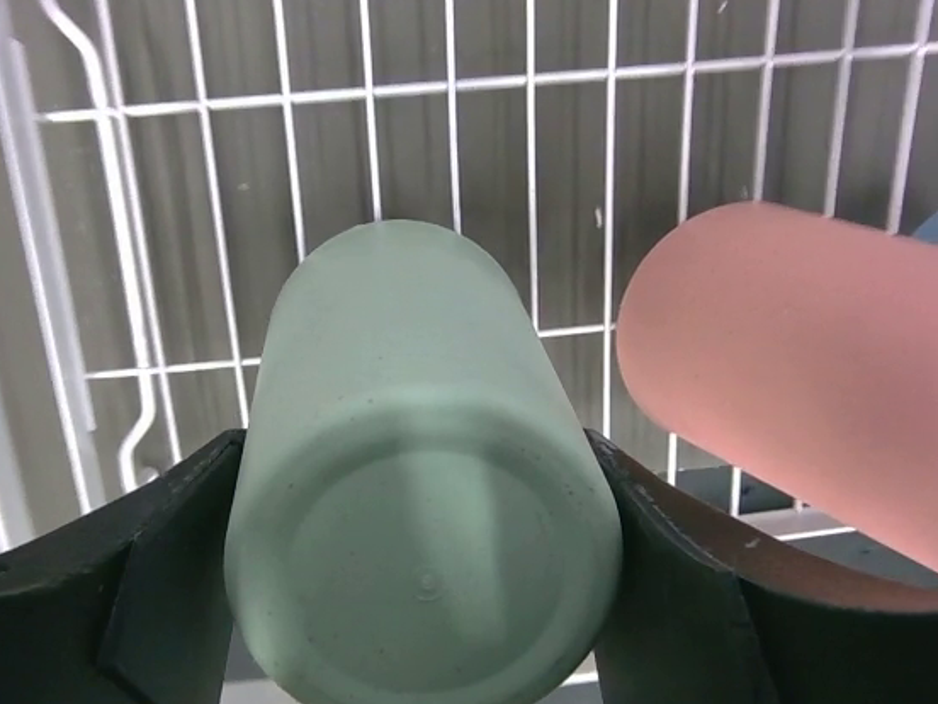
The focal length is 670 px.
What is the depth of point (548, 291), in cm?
27.6
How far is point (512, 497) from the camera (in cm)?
9.8
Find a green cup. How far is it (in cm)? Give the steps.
Location: (423, 543)
Opposite edges: (246, 447), (617, 517)
Size in pixels = √((617 - 246)² + (517 - 447)²) = 378 px
Real size ≈ 5.9 cm
Depth = focal length × real size / size in pixels = 670 × 5.9 / 378 = 10.5 cm
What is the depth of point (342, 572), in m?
0.098
